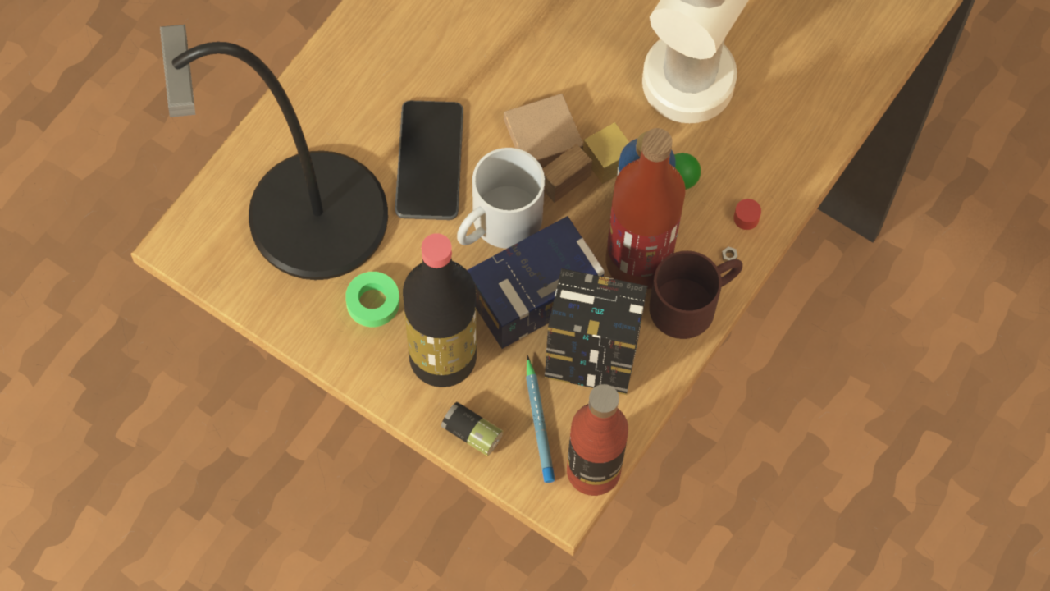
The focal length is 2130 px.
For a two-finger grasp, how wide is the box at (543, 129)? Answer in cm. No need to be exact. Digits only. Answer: 7
